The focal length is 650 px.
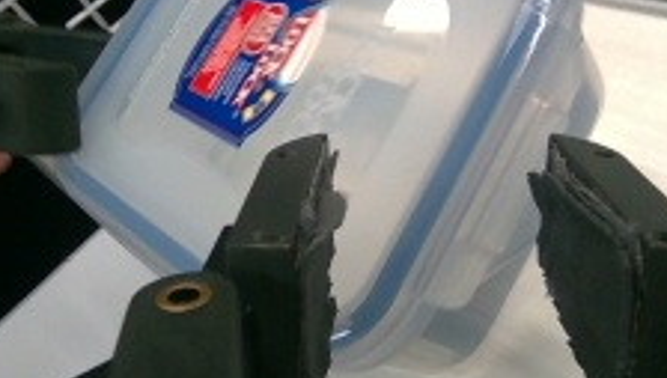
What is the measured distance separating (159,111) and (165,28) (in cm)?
2.9

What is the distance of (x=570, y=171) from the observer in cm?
9.0

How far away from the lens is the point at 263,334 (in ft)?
0.253

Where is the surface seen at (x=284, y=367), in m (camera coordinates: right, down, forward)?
(-0.006, 0.021, 0.078)

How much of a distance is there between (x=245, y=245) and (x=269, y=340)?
0.038ft

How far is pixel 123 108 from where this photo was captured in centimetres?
18.8

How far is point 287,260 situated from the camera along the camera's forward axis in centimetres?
7.6

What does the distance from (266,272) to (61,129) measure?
0.111 metres

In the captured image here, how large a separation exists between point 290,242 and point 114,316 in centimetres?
44.9

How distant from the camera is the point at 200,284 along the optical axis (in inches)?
2.96

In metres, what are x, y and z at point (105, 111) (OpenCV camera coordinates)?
(-0.066, -0.023, 0.191)

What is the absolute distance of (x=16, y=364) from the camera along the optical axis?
497 mm

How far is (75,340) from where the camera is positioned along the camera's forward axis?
0.490 m

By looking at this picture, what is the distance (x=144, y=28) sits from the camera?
0.646ft

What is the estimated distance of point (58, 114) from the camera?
164 millimetres

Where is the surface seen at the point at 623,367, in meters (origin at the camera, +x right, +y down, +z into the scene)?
(0.033, 0.021, 0.073)

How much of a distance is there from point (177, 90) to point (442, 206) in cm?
8.9
